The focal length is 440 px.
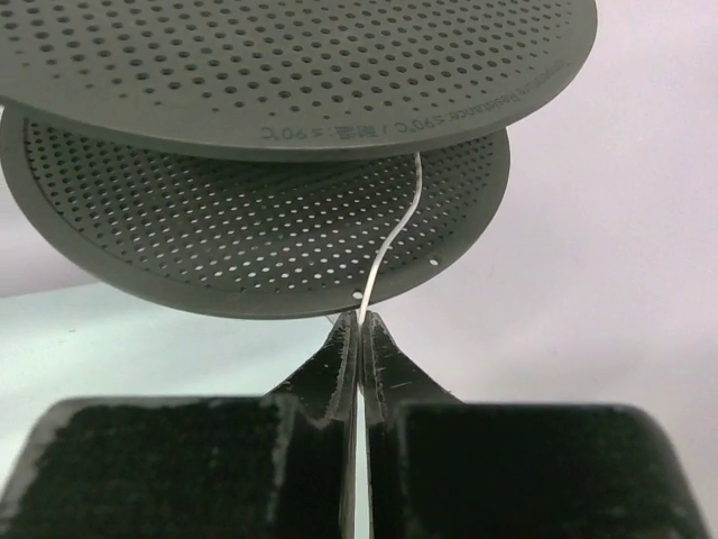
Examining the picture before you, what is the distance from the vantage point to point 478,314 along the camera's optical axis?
56.4 centimetres

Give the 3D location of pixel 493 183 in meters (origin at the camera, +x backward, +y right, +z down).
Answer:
(-0.178, 0.052, -0.036)

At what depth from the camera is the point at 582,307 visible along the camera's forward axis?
0.462 m

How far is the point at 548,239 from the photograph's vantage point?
0.477 meters

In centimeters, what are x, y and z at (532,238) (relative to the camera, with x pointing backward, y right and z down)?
(-49.0, 18.8, -3.8)

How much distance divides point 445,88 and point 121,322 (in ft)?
2.259

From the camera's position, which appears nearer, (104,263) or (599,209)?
(104,263)

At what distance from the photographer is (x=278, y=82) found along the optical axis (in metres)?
0.098

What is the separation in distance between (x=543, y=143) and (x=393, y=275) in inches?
15.28

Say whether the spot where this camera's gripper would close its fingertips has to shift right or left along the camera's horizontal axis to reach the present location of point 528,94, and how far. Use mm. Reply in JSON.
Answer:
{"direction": "right", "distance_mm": 42}

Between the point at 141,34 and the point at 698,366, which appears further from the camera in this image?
the point at 698,366

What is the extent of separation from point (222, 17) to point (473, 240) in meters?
0.105

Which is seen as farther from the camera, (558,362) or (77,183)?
(558,362)

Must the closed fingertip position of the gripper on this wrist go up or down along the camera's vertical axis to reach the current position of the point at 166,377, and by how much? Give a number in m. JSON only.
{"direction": "down", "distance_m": 0.127}

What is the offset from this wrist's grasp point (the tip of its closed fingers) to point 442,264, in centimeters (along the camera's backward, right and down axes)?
(-0.3, 2.8, -2.0)

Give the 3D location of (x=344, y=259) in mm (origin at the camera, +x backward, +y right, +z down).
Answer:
(-150, -7, -4)

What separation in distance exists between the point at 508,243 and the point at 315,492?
19.53 inches

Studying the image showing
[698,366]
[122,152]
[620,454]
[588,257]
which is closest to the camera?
[620,454]

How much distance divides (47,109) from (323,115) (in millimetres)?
52

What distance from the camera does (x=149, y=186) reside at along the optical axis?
15.6 centimetres

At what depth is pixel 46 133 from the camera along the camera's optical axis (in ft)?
0.520

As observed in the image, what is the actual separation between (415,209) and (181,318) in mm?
630

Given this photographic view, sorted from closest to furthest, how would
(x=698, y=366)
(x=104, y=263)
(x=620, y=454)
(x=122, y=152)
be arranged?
(x=620, y=454) → (x=104, y=263) → (x=122, y=152) → (x=698, y=366)

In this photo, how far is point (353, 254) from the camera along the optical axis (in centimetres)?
15.1

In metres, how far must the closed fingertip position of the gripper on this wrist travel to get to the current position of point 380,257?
0.023

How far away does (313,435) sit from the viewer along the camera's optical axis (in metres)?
0.042

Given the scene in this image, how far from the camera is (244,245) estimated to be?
0.149 meters
